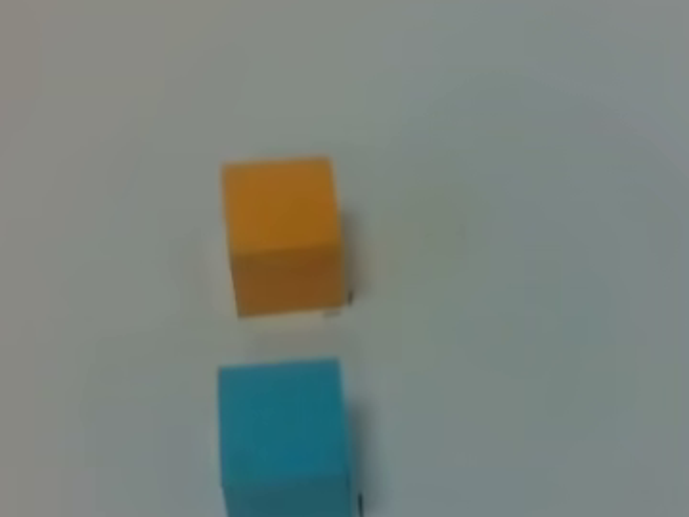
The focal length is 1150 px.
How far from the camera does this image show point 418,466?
39.3cm

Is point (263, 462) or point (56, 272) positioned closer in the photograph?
point (263, 462)

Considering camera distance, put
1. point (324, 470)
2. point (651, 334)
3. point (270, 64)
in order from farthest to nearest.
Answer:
point (270, 64) → point (651, 334) → point (324, 470)

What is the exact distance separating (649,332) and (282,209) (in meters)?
0.143

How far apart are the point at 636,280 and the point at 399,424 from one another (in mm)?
112

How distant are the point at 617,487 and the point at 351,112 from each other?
0.200 meters

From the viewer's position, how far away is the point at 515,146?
48.3 centimetres

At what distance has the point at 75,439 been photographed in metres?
0.401

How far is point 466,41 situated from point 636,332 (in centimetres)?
16.7

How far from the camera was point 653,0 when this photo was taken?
21.17 inches

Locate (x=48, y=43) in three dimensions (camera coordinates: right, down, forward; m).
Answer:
(-0.129, -0.094, 0.521)

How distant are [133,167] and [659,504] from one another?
0.805 ft

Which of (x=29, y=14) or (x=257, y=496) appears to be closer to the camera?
(x=257, y=496)

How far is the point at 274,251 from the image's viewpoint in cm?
40.1

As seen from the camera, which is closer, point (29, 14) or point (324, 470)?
point (324, 470)

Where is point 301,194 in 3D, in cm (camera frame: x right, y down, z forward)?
(-1.5, -2.3, 41.4)

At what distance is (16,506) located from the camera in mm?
386

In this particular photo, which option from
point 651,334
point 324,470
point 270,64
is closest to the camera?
point 324,470

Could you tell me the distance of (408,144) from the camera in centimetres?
48.5

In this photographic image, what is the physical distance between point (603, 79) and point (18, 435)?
0.285m

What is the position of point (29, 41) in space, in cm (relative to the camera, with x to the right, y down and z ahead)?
(-13.7, -9.5, 52.2)

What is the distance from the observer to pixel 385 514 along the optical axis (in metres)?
0.382

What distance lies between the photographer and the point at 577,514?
380 mm
